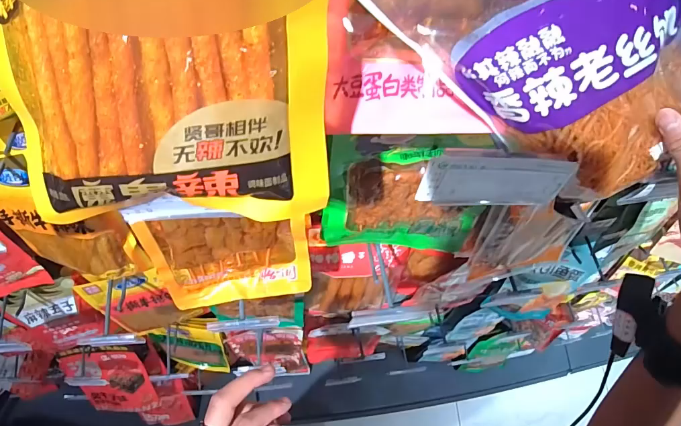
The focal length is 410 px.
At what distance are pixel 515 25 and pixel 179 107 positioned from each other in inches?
6.11

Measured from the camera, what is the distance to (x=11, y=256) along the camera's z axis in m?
0.376

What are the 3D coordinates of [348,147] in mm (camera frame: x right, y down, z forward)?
(6, -53, 334)

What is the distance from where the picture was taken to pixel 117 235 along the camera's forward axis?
369 mm

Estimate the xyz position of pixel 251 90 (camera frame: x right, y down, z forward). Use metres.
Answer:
(-0.035, -0.050, 0.159)

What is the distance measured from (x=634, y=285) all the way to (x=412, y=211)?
0.231m

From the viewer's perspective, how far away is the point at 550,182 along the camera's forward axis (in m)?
0.235

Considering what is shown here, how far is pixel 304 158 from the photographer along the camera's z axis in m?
0.187

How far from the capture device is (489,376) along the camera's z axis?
1254 millimetres

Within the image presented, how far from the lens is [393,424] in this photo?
55.66 inches

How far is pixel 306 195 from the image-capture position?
0.648 ft

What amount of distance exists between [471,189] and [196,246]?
0.274 m

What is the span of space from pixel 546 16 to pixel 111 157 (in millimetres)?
209

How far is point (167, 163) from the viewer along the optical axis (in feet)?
0.535

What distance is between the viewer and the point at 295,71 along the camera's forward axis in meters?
0.161

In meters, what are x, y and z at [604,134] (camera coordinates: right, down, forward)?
(0.156, -0.053, 0.207)
